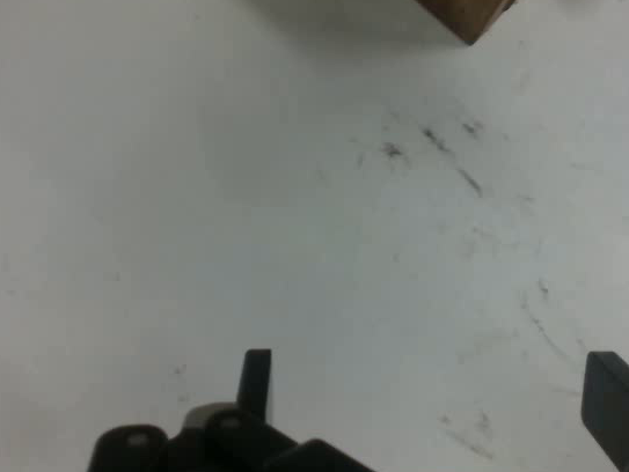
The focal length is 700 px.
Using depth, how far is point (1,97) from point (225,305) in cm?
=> 15.6
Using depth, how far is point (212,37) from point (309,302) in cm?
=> 14.5
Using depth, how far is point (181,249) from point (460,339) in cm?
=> 14.5
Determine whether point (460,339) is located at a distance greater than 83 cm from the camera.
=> No
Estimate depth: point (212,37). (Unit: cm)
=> 36.2
